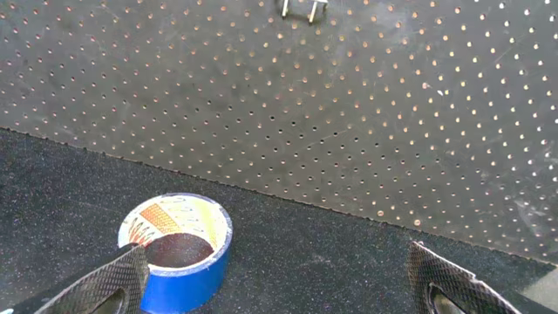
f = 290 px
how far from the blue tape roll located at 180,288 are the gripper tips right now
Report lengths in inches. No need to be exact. 6 in
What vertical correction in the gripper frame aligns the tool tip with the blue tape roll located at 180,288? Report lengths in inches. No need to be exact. Down 4 in
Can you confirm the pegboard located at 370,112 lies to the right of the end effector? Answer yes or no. Yes
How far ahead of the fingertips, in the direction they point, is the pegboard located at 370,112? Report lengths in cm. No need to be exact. 24 cm
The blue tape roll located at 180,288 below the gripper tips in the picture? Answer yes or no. Yes
